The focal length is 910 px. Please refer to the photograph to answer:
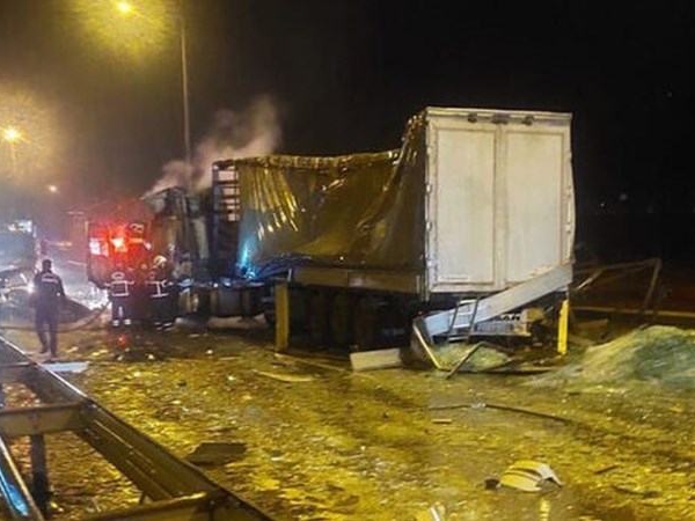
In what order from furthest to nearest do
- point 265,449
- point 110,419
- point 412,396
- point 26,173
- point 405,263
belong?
point 26,173 → point 405,263 → point 412,396 → point 265,449 → point 110,419

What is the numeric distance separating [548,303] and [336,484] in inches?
287

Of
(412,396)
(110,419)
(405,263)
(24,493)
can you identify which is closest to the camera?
(24,493)

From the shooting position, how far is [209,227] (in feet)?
65.5

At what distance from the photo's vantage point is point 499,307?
42.9ft

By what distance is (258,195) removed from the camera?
17509mm

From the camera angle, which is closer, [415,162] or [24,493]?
[24,493]

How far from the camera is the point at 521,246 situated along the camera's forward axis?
527 inches

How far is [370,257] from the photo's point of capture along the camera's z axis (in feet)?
46.4

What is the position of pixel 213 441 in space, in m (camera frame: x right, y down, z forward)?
(-1.34, 1.82, 9.11)

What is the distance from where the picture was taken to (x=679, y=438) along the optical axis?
8.81m

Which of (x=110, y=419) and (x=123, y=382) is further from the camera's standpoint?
(x=123, y=382)

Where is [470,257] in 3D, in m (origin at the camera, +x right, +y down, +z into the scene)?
(1.76, -0.04, 13.08)

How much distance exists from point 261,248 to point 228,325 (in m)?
2.33

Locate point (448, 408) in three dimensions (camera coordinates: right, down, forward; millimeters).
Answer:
(1153, 1681, 10415)

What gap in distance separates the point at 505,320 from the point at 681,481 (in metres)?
6.25

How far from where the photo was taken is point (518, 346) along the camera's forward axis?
1425cm

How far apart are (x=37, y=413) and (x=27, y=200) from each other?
177 ft

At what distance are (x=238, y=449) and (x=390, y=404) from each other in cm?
262

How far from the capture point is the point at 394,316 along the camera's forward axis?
1466 centimetres

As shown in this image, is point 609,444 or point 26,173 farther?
point 26,173

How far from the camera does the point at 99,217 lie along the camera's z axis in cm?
2159

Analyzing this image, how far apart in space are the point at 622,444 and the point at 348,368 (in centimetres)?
538
